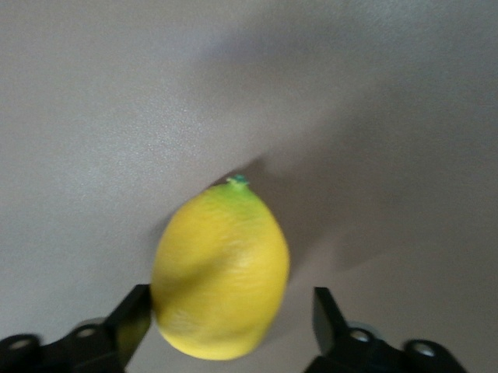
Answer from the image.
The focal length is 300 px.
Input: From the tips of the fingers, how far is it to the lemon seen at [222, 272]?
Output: about 4.6 cm
